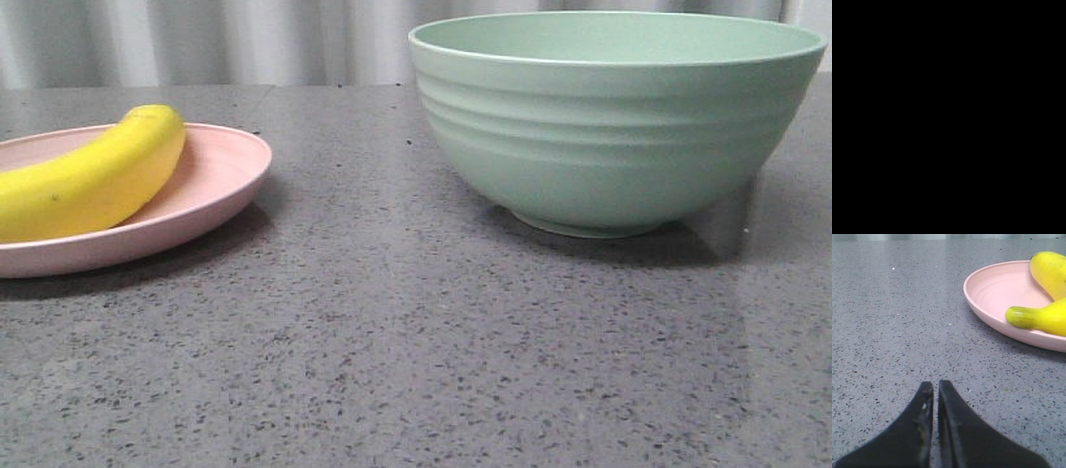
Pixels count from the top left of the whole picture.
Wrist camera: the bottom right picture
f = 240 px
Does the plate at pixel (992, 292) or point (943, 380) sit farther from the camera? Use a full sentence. In this photo, of the plate at pixel (992, 292) and point (943, 380), the more distant one is the plate at pixel (992, 292).
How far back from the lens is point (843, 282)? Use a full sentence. Point (843, 282) has a depth from the camera of 350mm.
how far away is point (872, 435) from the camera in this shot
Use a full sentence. Point (872, 435) has a depth from the camera of 149mm.
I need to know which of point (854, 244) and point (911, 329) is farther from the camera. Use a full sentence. Measured from the camera, the farther of point (854, 244) and point (911, 329) is point (854, 244).
